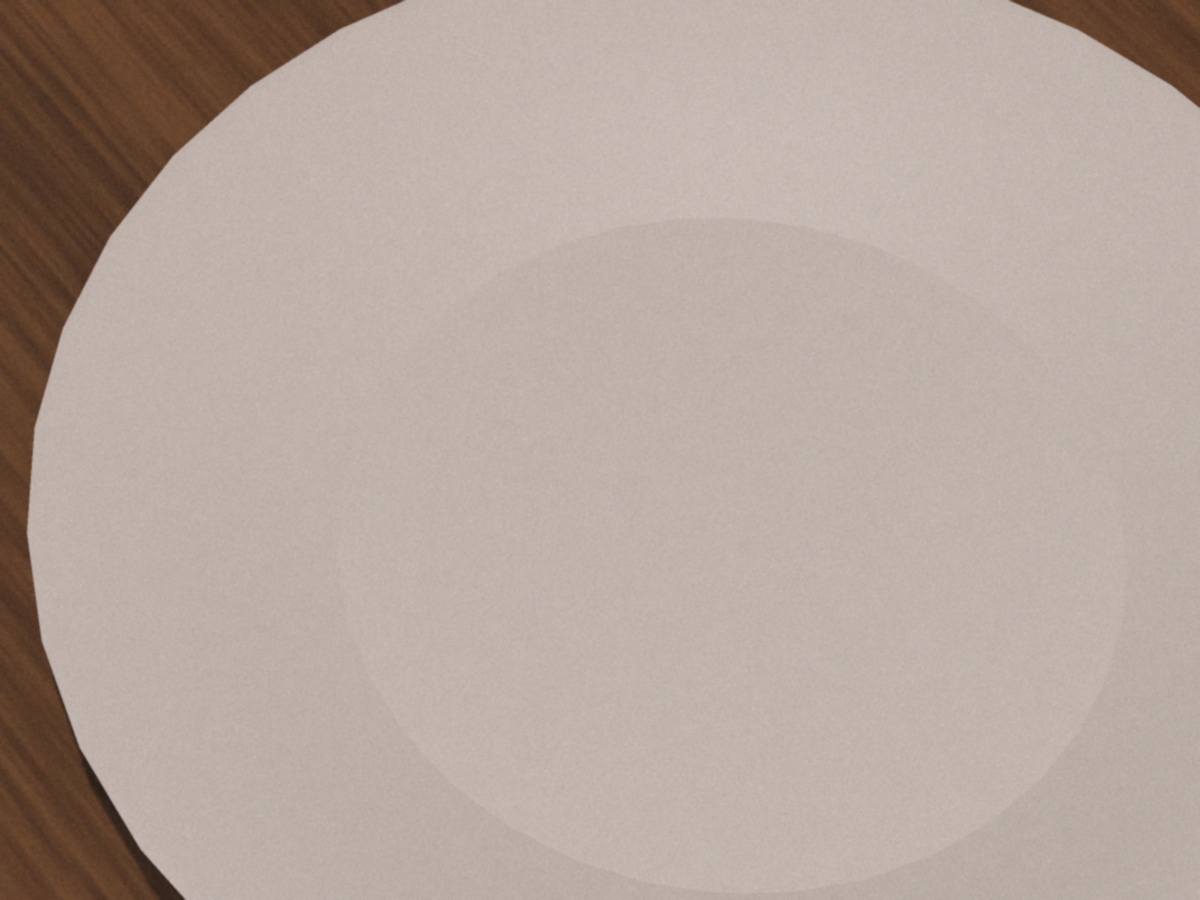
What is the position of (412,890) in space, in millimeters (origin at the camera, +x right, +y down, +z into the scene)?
(-30, 69, 520)

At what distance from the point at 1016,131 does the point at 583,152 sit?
0.261 feet

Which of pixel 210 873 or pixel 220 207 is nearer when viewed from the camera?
pixel 210 873

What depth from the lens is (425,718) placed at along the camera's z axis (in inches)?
21.47

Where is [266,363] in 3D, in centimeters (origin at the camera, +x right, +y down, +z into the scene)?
(-5.8, -1.5, 57.5)

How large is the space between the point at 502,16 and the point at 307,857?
0.171 meters

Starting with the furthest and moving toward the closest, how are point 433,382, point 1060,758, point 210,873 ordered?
point 433,382 → point 1060,758 → point 210,873

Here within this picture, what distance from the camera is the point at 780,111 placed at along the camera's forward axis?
60.9 centimetres

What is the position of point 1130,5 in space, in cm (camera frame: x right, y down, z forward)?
(10.3, -8.7, 64.2)

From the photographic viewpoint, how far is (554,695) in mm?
549

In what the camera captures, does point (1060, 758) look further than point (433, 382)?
No

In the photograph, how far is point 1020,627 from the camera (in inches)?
22.02

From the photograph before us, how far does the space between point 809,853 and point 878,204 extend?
0.132 m

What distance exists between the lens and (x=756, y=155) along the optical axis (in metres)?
0.607

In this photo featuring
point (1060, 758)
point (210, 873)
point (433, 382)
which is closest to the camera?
point (210, 873)

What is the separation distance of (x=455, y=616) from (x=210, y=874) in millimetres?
70

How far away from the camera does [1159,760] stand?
541 mm

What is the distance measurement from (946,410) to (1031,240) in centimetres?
3.9

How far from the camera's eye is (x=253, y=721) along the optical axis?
1.754 ft

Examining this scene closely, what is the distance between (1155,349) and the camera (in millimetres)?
585

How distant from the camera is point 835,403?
1.912ft

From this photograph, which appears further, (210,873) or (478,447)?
(478,447)

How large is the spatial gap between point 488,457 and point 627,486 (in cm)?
2.5
